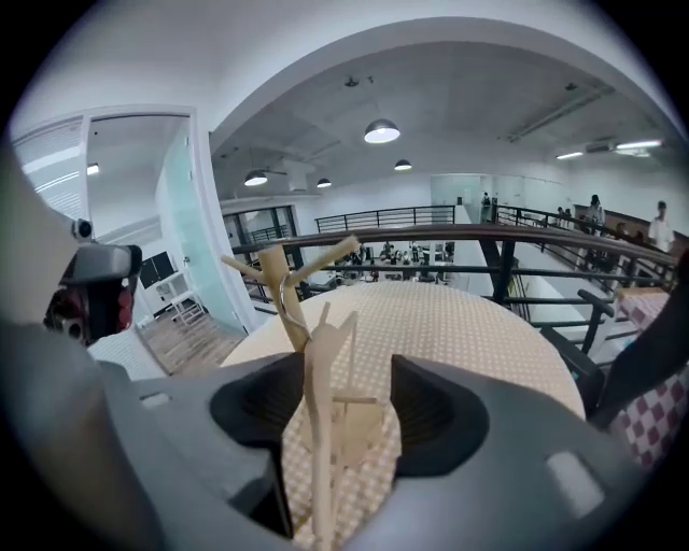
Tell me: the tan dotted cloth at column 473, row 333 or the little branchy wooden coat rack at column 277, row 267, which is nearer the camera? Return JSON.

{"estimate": "little branchy wooden coat rack"}

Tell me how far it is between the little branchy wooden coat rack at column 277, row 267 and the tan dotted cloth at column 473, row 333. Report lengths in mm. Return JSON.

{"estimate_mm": 553}

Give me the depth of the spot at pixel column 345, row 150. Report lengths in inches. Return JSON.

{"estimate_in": 197.4}

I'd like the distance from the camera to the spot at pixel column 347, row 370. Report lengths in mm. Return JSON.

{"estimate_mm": 397}

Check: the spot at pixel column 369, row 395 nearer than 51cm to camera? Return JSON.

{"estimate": true}

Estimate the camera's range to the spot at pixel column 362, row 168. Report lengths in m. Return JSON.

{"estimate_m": 5.607}

